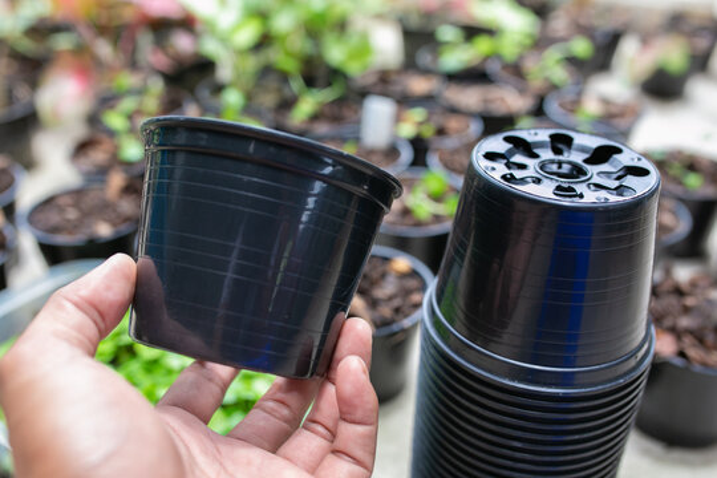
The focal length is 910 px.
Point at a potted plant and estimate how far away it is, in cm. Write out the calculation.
Pixel: (391, 314)
Opposite edges: (387, 400), (393, 248)
Apparent span = √((393 − 387)² + (400 − 248)²) = 152 px
Real span ≈ 10.5 cm
Distance = focal length × real span / apparent span = 910 × 10.5 / 152 = 62.9 cm
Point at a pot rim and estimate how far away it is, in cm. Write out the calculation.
Pixel: (276, 140)
Opposite edges: (149, 118), (398, 182)
Apparent span = √((398 − 149)² + (182 − 118)²) = 257 px
Real span ≈ 10.5 cm
Distance = focal length × real span / apparent span = 910 × 10.5 / 257 = 37.2 cm
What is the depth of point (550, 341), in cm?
37.9
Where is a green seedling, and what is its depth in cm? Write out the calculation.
Pixel: (432, 197)
Opposite edges: (406, 205), (457, 193)
Apparent span = √((457 − 406)² + (205 − 193)²) = 52 px
Real span ≈ 4.4 cm
Distance = focal length × real span / apparent span = 910 × 4.4 / 52 = 77.0 cm
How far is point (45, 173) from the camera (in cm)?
94.9
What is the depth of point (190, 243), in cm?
38.4
